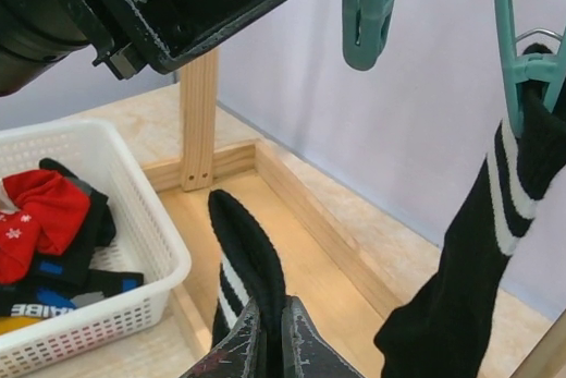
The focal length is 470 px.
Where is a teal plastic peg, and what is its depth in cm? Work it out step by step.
Pixel: (363, 43)
Endpoints: (343, 24), (389, 24)
Size in pixels = 389 - 343 = 46 px
True size ~ 1.6 cm
Depth = focal length * true size / size in pixels = 470 * 1.6 / 46 = 16.3 cm
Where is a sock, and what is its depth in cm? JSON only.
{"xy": [32, 204], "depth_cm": 56.5}
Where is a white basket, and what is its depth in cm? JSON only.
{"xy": [84, 144], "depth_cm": 65.6}
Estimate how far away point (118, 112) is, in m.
0.880
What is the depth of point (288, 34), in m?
0.765
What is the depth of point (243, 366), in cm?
8.9
